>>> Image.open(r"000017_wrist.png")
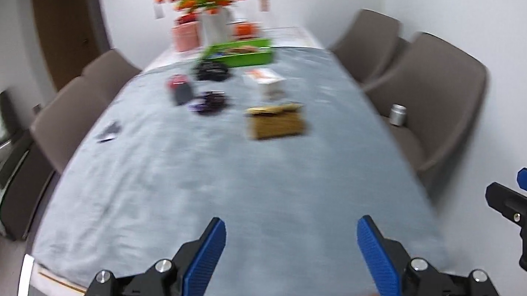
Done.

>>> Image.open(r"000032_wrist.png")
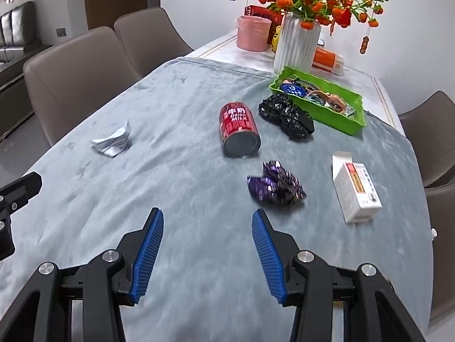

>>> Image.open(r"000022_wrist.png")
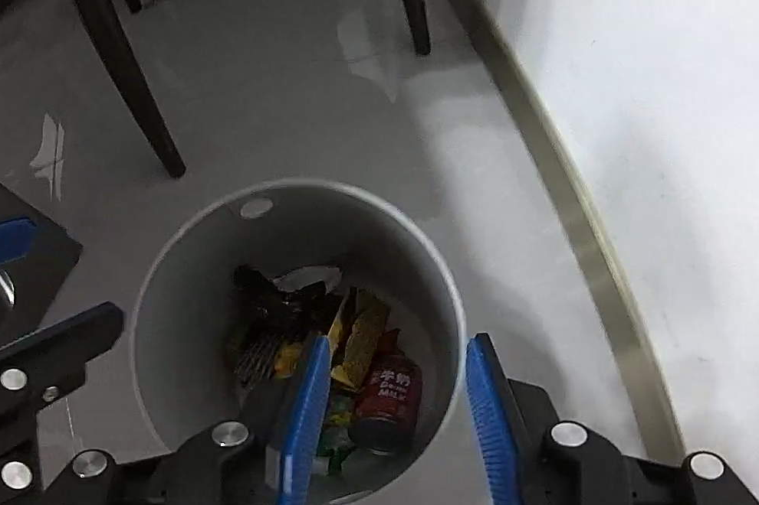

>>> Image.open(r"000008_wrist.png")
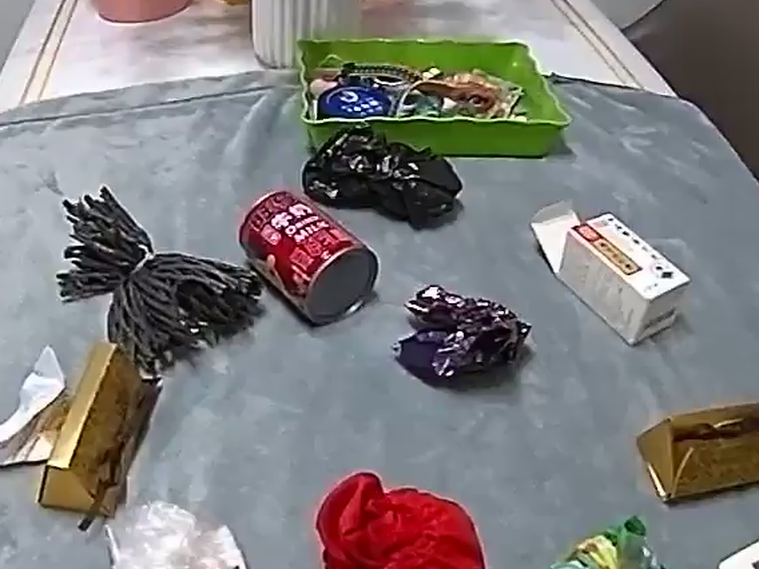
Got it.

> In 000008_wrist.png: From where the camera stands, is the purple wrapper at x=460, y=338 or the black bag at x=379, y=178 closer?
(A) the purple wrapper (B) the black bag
(A)
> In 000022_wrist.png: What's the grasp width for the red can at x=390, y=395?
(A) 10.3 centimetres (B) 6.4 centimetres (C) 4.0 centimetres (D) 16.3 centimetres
(B)
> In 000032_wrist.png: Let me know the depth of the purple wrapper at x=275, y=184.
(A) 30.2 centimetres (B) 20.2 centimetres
(A)
